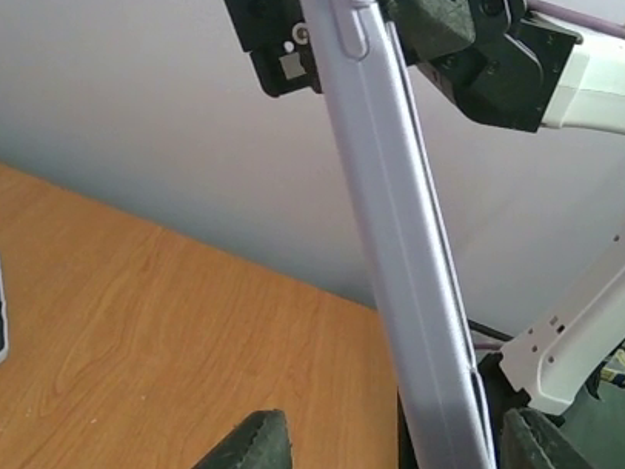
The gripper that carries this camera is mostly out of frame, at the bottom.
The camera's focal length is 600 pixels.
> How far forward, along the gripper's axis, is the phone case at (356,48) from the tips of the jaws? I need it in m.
0.019 m
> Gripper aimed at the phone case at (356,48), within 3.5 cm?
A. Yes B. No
B
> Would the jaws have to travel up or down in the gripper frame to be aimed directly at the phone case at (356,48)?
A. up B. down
A
